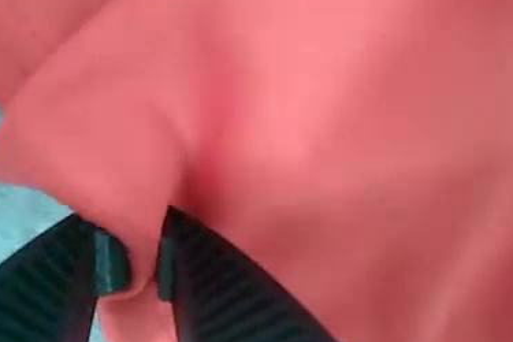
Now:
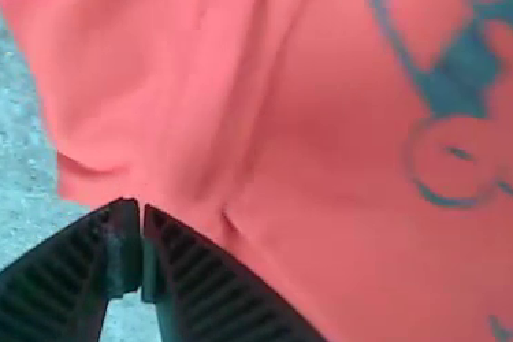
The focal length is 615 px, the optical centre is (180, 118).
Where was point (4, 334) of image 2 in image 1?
on the gripper
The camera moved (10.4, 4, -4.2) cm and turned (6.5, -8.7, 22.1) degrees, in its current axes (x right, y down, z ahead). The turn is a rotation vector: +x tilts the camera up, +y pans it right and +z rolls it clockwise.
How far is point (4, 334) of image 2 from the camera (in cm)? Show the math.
In image 1: it moves with the camera, so can't triangulate
Estimated depth ≈ 9.1 cm
